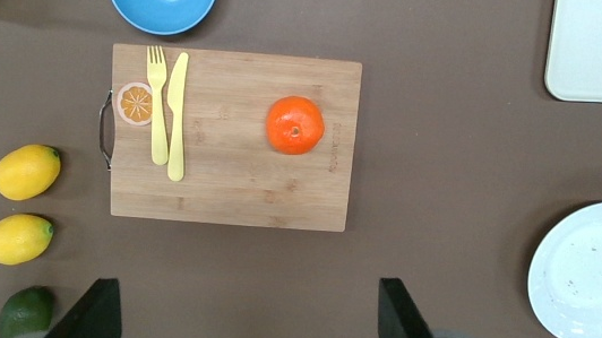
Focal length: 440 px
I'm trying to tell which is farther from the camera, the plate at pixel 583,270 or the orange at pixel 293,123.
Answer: The plate.
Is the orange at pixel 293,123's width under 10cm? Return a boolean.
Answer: True
